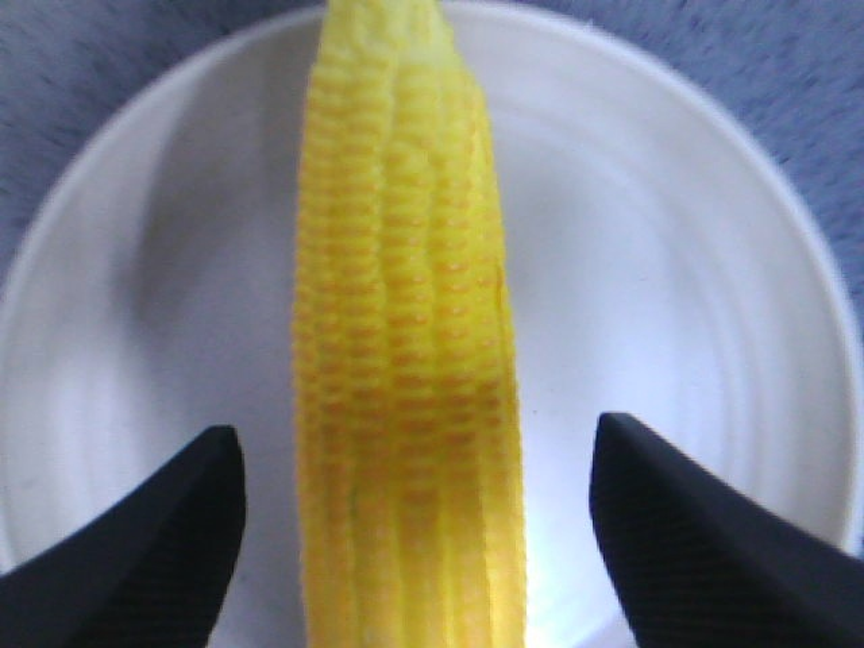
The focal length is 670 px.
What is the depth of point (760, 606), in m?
0.066
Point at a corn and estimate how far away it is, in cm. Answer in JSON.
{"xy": [409, 452], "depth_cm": 11.5}
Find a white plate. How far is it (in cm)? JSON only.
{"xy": [679, 297], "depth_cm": 16.6}
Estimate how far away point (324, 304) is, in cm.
12.4
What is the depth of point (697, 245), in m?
0.161
